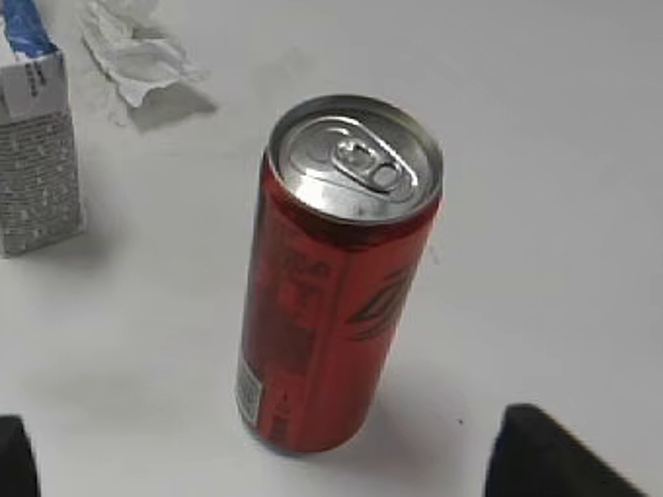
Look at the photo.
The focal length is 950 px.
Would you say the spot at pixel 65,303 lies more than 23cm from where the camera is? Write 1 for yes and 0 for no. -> 1
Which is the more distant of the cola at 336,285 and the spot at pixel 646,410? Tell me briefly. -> the spot at pixel 646,410
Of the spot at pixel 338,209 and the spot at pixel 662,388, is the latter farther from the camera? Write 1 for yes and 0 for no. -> 1
